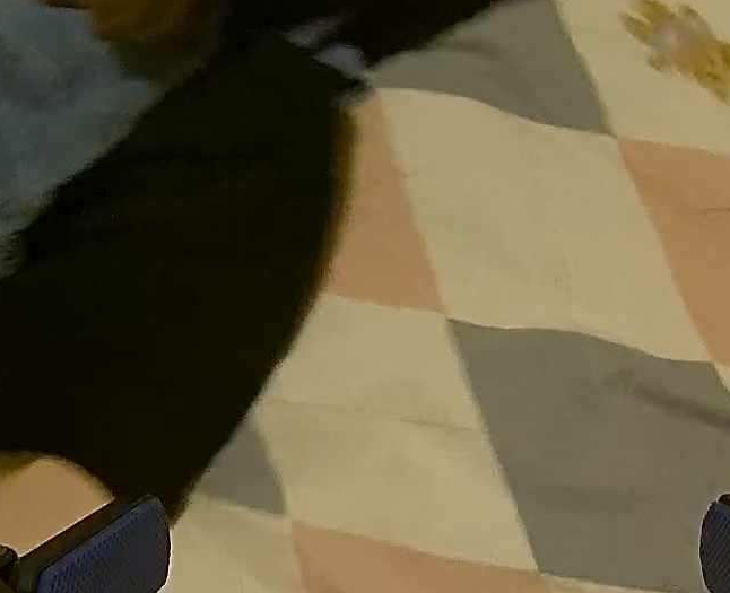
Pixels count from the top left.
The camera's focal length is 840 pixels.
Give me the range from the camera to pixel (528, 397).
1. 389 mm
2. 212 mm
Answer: 1.
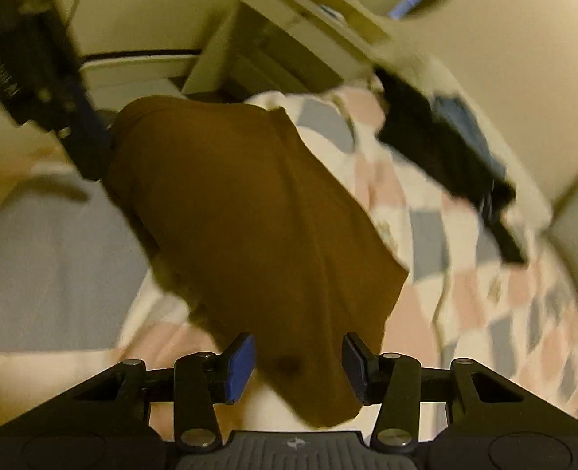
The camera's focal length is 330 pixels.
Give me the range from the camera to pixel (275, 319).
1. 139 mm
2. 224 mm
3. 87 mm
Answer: 2.
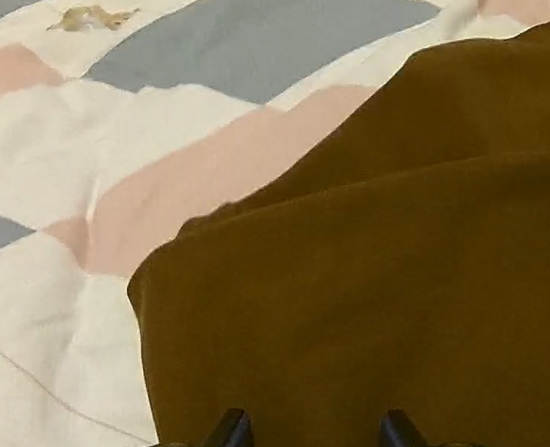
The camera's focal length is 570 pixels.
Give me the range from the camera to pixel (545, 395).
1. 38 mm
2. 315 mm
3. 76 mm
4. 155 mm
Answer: 4.
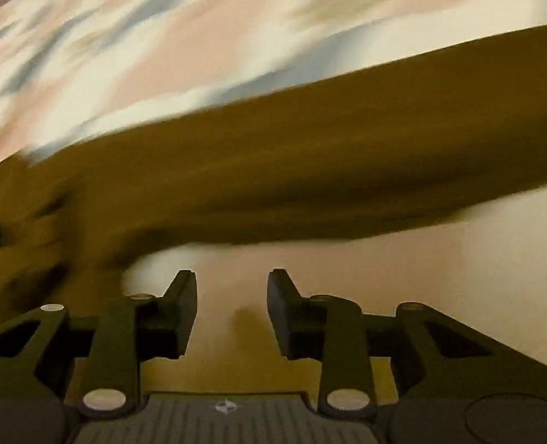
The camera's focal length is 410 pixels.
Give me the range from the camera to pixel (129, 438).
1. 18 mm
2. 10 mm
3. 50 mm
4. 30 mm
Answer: 3.
